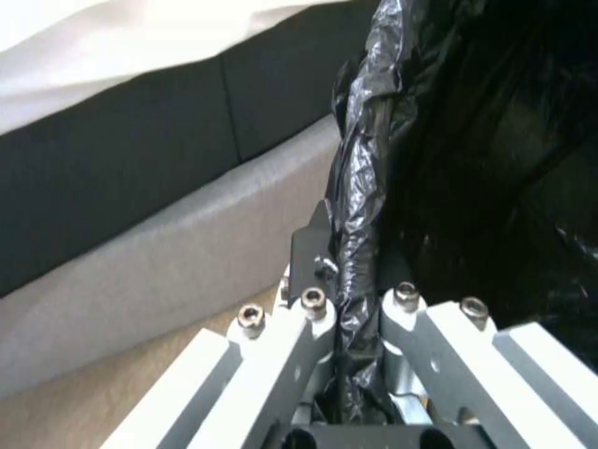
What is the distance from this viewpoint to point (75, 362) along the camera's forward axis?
0.457 meters

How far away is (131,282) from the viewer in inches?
16.27

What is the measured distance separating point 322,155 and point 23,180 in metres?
0.356

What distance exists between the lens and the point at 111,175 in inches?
13.11

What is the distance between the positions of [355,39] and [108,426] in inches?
21.35

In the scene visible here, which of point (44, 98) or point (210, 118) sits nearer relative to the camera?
point (44, 98)

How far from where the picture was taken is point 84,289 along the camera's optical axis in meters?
0.388

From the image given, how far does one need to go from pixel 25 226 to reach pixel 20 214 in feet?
0.037

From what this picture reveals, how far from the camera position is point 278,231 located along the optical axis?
1.582ft

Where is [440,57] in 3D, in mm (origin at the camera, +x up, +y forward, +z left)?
(54, 131, -62)

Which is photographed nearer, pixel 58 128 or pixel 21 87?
pixel 21 87

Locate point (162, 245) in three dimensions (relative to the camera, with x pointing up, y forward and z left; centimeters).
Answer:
(-2.0, 40.3, 18.0)

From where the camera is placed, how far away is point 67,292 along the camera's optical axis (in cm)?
37.9

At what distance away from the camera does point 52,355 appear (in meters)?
0.431

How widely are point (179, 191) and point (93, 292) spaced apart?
15.2 cm

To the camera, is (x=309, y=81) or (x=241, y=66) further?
(x=309, y=81)

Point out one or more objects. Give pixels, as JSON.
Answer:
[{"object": "folded-over black bag", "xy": [358, 205]}]

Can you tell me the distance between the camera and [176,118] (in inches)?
13.60
